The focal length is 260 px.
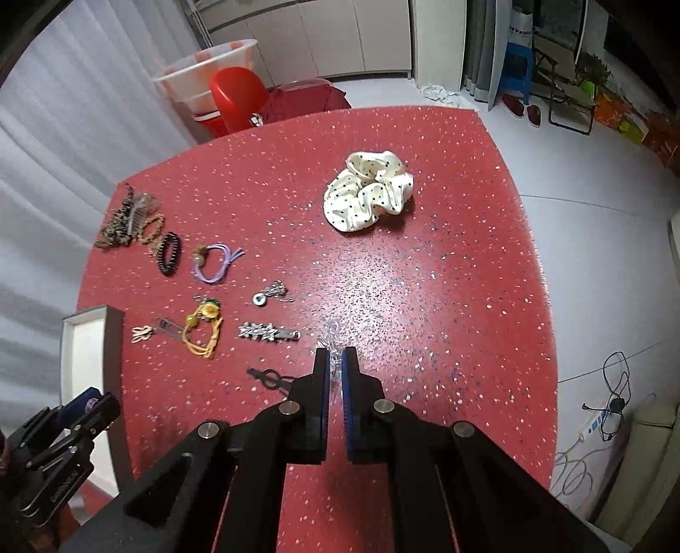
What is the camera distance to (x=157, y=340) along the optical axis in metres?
0.27

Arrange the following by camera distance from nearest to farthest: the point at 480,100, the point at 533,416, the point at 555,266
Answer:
1. the point at 533,416
2. the point at 555,266
3. the point at 480,100

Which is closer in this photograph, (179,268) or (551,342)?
(551,342)

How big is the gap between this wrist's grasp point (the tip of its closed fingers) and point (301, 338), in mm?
112

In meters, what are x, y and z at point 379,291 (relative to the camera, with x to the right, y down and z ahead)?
(0.043, 0.001, 0.238)

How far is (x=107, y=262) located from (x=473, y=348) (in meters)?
0.56

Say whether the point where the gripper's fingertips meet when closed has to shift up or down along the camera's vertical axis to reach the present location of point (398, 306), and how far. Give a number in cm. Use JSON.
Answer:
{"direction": "up", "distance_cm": 2.2}

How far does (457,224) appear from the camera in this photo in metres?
0.24

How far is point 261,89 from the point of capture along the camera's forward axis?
718mm

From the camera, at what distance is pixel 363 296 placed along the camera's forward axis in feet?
0.78

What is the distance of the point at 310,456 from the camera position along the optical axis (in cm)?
6.2

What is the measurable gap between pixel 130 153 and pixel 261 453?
101.0 centimetres

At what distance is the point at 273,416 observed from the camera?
6.8 cm

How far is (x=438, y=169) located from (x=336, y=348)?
23.6 cm

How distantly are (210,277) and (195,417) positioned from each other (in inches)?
6.26

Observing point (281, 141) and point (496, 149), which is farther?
point (281, 141)

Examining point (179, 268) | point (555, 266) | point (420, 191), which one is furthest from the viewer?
point (555, 266)

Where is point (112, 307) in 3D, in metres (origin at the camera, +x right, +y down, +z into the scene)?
(-0.306, 0.024, 0.268)

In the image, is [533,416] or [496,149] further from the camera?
[496,149]

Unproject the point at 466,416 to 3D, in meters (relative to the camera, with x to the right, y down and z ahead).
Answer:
(0.117, 0.109, 0.187)

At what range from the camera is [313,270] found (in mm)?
256

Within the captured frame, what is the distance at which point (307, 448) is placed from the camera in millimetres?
62

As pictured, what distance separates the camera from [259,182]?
31.3cm

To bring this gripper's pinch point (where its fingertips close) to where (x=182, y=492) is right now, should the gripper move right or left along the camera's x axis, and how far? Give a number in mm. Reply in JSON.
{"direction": "left", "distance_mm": 36}

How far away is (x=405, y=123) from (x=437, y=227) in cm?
18.4

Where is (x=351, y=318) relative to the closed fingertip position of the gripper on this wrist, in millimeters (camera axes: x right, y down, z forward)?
(16, -11, 105)

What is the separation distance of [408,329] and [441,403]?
0.238 ft
